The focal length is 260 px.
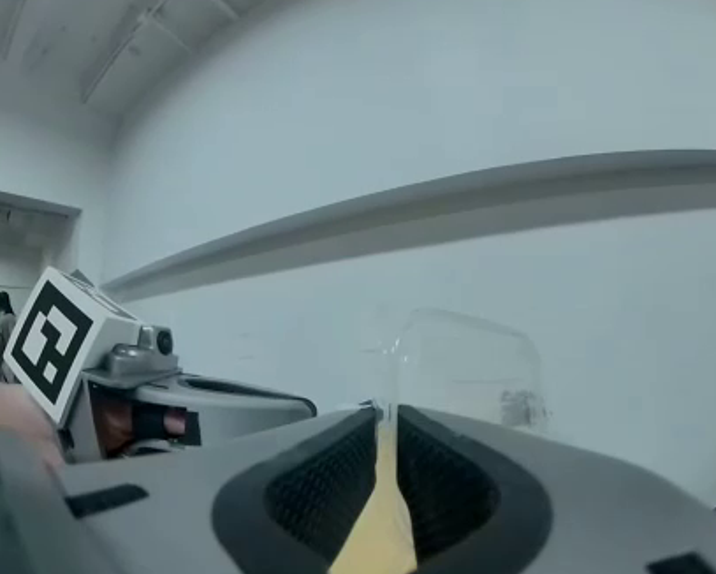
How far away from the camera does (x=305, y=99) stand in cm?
88.7

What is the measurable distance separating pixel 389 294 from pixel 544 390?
1.937 ft

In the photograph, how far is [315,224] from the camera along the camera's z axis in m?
1.001

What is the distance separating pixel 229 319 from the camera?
1.241 m

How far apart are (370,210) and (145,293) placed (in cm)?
178.4

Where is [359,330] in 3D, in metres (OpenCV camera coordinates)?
(0.005, 0.154, 0.942)

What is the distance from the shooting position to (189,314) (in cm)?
140.4

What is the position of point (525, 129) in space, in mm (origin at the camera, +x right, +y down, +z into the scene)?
(454, -440, 581)

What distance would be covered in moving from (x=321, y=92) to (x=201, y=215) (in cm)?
73.6

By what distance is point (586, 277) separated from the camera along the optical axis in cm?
63.1

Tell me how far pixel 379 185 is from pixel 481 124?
350mm

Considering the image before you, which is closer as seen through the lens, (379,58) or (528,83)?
(528,83)

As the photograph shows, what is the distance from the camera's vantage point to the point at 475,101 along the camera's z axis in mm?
639

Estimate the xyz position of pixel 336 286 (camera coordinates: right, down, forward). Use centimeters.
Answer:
(-7.9, -0.3, 98.6)

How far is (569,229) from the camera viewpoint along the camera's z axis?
0.656m

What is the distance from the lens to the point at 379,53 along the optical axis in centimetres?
77.1

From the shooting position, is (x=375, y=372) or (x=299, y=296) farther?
(x=299, y=296)

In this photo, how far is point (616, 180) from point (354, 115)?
898 mm

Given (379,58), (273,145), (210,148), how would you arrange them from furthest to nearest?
1. (210,148)
2. (273,145)
3. (379,58)

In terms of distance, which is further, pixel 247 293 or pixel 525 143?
pixel 247 293

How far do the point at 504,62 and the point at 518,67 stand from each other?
0.049 metres

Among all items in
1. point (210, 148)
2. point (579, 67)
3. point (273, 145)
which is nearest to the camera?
point (579, 67)

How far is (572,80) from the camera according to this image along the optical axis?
51.4cm
